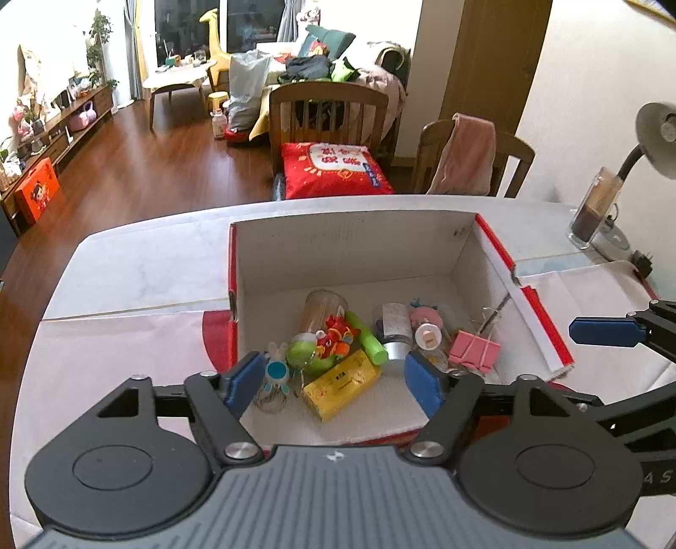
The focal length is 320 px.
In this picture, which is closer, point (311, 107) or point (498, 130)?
point (498, 130)

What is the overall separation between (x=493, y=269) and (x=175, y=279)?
39.4 centimetres

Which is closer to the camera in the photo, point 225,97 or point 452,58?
point 452,58

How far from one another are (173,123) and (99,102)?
125.9 centimetres

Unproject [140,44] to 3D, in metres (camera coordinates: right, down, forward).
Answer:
(-2.653, -3.250, 2.772)

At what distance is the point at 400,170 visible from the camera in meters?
2.188

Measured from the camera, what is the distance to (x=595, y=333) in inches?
5.95

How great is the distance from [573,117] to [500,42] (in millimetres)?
1427

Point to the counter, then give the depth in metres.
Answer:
(140, 270), 0.387 metres

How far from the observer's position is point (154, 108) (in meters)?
3.016

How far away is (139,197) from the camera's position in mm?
1779

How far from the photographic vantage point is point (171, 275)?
1.271ft

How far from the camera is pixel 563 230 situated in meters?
0.561

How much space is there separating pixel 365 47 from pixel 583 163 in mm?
1641

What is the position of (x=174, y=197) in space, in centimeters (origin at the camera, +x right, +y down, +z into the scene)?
(-102.3, -54.2, 179.2)

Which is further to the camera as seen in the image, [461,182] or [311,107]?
[311,107]

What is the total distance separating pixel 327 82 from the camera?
3.365ft

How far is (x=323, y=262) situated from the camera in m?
0.361
